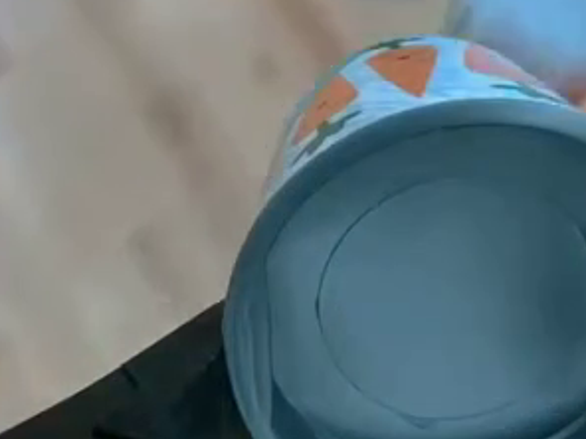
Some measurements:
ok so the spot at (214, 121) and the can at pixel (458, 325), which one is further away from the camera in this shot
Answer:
the spot at (214, 121)
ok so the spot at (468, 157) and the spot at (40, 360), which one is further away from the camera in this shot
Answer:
the spot at (40, 360)
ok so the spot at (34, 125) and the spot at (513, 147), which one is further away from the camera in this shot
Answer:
the spot at (34, 125)
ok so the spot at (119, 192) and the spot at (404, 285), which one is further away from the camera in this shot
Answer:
the spot at (119, 192)
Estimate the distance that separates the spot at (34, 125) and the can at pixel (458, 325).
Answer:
15.7 inches
